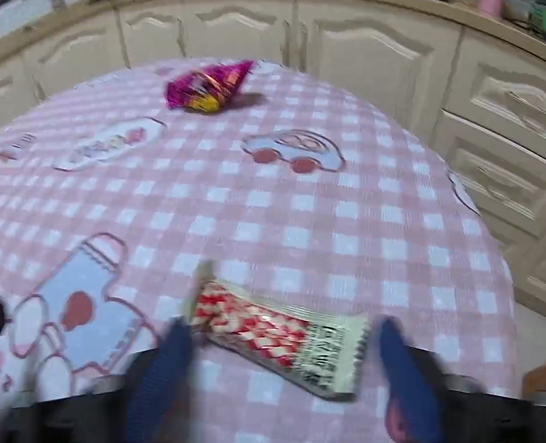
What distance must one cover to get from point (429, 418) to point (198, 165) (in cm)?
17.9

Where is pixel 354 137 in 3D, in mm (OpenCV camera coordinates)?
(56, -58, 208)

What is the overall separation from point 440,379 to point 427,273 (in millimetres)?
68

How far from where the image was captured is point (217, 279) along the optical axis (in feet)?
0.435

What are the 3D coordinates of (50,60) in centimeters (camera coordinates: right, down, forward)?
(-79.5, -59.0, 80.7)

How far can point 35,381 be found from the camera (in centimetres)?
9.7

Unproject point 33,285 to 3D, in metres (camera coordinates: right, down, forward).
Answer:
(-0.131, 0.032, 0.133)

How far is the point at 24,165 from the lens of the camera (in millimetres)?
218

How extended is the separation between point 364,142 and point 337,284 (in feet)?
0.373

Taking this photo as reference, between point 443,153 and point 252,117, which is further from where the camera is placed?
point 443,153

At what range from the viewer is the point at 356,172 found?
18.2cm

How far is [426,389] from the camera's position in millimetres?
70

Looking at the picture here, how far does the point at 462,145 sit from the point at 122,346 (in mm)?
788

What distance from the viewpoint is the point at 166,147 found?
0.209m

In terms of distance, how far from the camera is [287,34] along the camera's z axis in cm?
72.0

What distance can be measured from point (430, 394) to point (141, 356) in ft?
0.280

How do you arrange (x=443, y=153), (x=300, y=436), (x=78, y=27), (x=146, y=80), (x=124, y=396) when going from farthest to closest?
1. (x=78, y=27)
2. (x=443, y=153)
3. (x=146, y=80)
4. (x=300, y=436)
5. (x=124, y=396)

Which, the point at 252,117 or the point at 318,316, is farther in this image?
the point at 252,117

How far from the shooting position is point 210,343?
0.114 m

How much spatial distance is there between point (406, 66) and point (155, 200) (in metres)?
0.671

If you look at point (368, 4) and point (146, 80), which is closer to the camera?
point (146, 80)

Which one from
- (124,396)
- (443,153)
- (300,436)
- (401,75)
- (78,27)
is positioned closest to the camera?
(124,396)

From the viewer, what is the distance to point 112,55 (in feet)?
3.384
